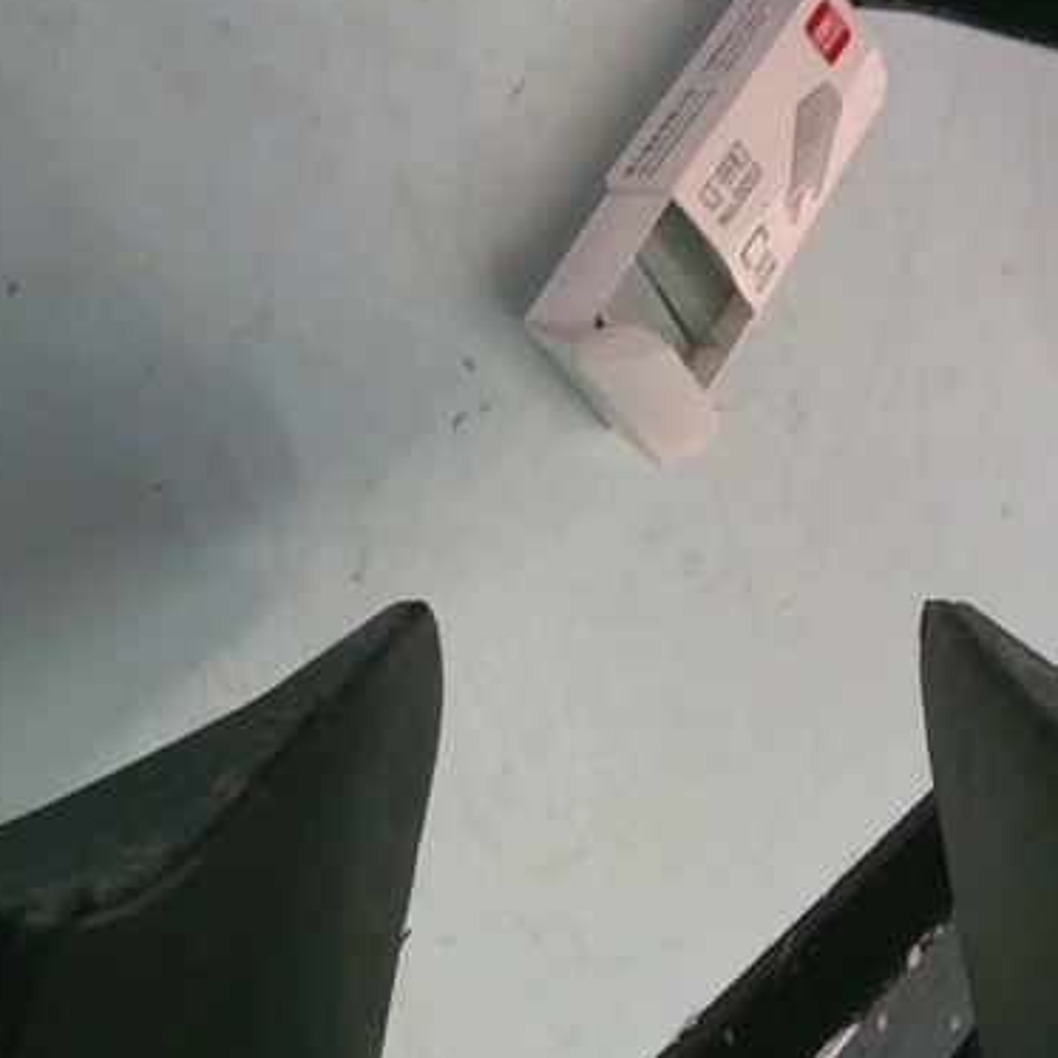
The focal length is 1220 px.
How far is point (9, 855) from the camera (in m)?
0.075
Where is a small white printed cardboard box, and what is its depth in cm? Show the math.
Position in the image: (730, 168)
Endpoints: (624, 149), (795, 249)
Span in pixels = sqrt((795 - 624)**2 + (249 - 149)**2) = 198 px
Real span ~ 3.3 cm
Distance from the camera = focal length * real span / span in pixels = 1220 * 3.3 / 198 = 20.3 cm
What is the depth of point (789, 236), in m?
0.204
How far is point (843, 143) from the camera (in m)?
0.211
